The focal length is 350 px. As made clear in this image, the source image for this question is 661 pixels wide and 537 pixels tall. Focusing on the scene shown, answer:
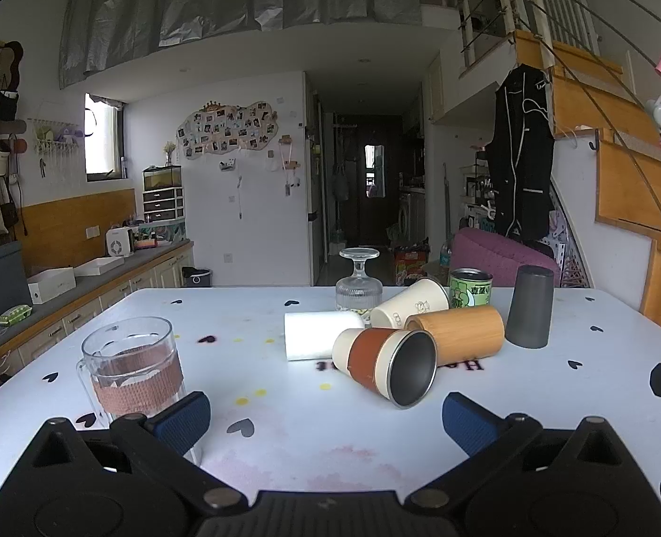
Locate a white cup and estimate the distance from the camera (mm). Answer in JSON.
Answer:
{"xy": [320, 334], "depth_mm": 432}

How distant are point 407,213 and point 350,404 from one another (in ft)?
12.980

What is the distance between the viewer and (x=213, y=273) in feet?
10.281

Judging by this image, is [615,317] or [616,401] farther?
[615,317]

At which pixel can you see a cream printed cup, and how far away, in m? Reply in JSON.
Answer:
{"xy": [410, 304], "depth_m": 0.492}

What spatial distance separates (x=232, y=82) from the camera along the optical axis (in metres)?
2.712

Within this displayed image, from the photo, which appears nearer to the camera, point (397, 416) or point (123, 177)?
point (397, 416)

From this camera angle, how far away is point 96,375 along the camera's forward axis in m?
0.205

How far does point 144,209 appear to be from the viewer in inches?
111.95

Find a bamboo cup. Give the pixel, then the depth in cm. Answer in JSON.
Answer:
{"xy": [462, 334], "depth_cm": 40.8}

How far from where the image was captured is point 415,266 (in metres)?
3.072

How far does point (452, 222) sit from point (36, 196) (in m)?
3.105

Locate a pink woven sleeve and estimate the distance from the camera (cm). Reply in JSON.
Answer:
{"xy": [138, 395], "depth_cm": 21.2}

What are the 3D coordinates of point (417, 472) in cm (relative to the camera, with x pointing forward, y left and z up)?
(25.7, -7.5, -17.1)

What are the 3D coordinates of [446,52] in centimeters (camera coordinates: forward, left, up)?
(194.3, -76.3, 147.2)

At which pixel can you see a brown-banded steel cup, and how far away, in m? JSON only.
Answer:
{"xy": [386, 363], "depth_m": 0.328}

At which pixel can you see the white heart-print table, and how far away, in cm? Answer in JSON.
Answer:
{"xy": [280, 441], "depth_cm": 30.3}

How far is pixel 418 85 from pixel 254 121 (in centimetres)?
161.0

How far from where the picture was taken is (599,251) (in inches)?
29.36

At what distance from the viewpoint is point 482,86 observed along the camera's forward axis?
4.793ft

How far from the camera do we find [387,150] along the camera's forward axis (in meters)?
4.703

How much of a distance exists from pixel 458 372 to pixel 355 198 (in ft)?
14.940

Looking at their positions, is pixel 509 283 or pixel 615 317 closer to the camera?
pixel 615 317
